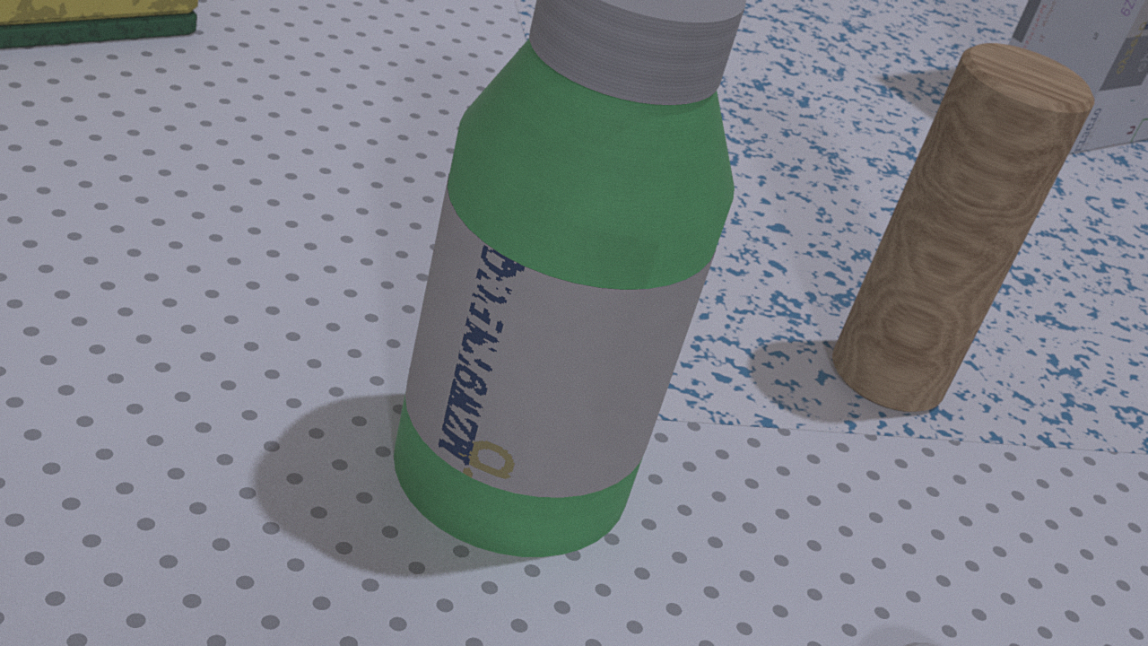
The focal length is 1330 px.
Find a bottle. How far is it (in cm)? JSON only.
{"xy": [567, 272], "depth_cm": 19.9}
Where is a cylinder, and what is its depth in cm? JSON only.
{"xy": [960, 222], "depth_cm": 26.6}
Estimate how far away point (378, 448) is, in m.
0.25
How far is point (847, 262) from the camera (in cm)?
34.2
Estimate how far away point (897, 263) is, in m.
0.28
